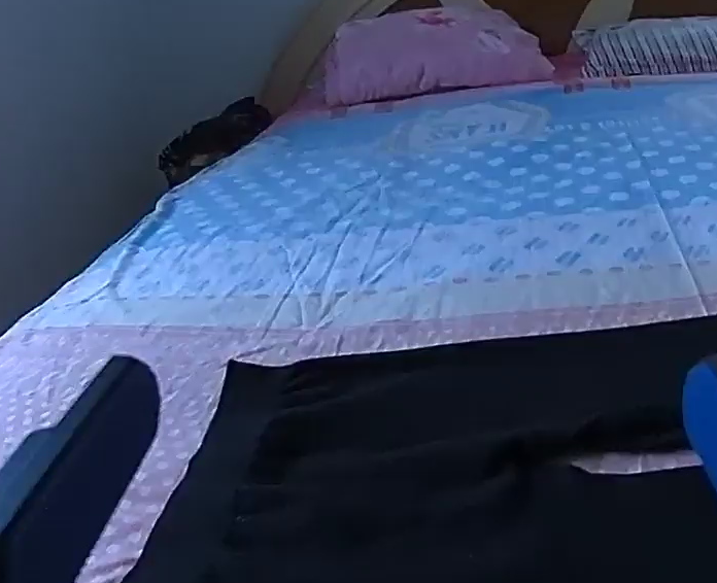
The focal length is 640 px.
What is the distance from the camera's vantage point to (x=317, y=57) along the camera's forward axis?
203.0cm

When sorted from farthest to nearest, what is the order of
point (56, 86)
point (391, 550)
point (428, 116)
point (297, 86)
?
point (297, 86) → point (56, 86) → point (428, 116) → point (391, 550)

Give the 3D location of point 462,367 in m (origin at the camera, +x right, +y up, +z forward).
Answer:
(0.081, -0.061, 0.498)

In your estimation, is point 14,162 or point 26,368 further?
point 14,162

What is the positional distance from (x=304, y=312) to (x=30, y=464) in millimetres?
585

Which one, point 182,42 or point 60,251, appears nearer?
point 60,251

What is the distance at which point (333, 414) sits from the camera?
45.8 centimetres

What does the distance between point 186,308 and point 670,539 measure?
0.57 m

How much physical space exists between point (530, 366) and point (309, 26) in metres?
1.81

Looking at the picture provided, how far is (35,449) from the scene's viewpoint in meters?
0.08

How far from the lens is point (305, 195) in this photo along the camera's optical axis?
1.03 m

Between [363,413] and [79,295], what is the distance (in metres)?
0.52

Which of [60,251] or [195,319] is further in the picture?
[60,251]

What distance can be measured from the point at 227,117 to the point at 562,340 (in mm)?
1723

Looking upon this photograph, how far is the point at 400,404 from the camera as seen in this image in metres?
0.46

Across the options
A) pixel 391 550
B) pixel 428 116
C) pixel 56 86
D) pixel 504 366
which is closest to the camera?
pixel 391 550

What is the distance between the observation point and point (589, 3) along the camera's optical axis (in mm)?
1738

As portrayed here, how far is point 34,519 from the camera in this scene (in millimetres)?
73

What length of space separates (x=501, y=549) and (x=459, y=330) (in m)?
0.28

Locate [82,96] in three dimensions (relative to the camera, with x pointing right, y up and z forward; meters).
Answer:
(-0.910, 0.596, 1.842)

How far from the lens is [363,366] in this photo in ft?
1.75

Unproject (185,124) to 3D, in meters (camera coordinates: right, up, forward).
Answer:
(-0.667, 0.617, 2.282)

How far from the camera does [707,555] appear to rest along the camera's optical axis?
287mm
